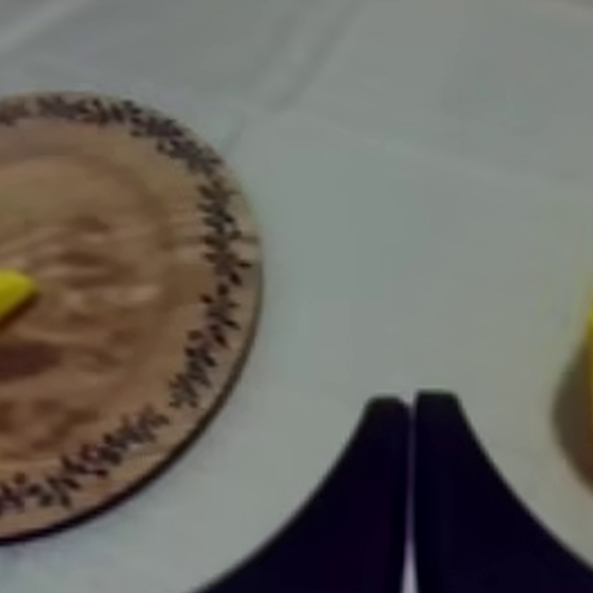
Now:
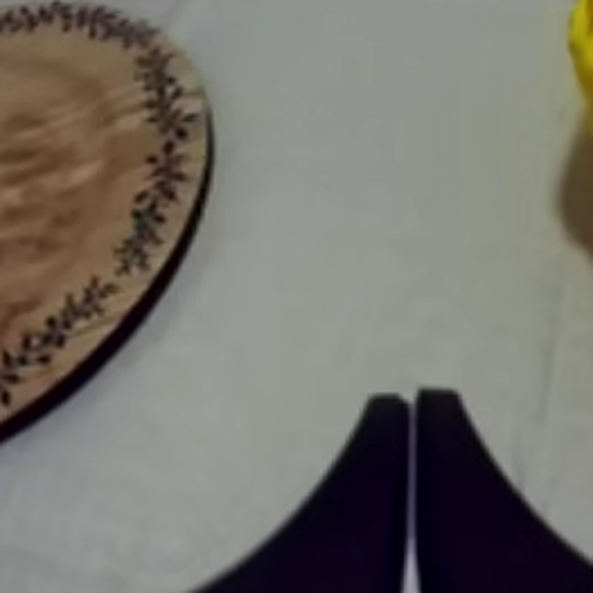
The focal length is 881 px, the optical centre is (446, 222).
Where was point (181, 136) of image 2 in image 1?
[235, 281]
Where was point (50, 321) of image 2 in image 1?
[107, 437]
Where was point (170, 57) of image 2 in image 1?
[230, 194]
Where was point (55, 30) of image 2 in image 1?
[125, 133]
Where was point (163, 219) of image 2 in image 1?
[213, 363]
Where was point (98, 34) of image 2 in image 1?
[165, 149]
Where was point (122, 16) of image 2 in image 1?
[189, 137]
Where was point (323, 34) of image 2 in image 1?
[372, 194]
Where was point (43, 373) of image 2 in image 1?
[100, 485]
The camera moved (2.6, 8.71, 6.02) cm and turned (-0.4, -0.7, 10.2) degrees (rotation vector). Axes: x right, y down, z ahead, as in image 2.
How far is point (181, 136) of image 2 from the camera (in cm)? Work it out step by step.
Same point in image 1: (235, 281)
Lens distortion: too large to triangulate
Depth ≈ 39.7 cm
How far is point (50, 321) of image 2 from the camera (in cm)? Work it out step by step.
Same point in image 1: (107, 437)
Lens distortion: too large to triangulate
Depth ≈ 33.4 cm
